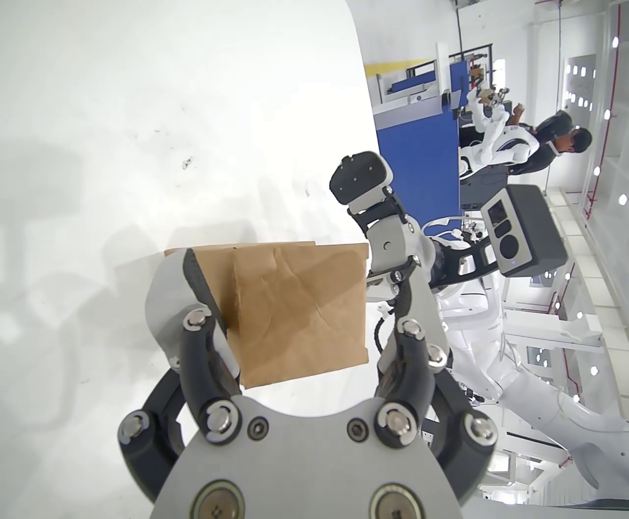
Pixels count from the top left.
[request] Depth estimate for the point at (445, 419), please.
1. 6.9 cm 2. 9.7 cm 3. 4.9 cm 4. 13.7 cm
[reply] 1
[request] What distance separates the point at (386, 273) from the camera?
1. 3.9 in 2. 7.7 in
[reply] 2
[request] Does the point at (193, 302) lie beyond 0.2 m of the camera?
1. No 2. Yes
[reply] 1
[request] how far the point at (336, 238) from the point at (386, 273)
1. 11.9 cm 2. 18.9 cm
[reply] 2
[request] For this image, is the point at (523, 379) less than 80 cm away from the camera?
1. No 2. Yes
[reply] 2
